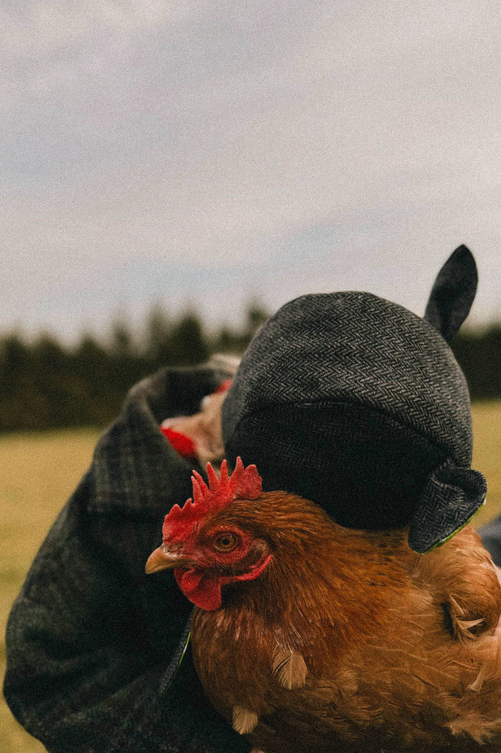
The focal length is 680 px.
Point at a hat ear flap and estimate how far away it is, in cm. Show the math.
Location: (453, 293)
Opposite edges: (441, 335), (466, 246)
Span in the image = sqrt((466 - 441)**2 + (335 - 246)**2) = 92 px
Actual span ~ 7.4 cm
Distance from the camera = focal length * actual span / span in the image = 680 * 7.4 / 92 = 54.7 cm
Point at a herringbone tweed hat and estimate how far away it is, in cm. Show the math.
Location: (364, 409)
Opposite edges: (277, 314), (466, 519)
Span in the image = sqrt((466 - 277)**2 + (519 - 314)**2) = 279 px
Actual span ~ 19.5 cm
Distance from the camera = focal length * actual span / span in the image = 680 * 19.5 / 279 = 47.5 cm
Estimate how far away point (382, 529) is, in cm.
50.4
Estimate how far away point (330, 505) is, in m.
0.489
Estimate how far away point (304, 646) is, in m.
0.454
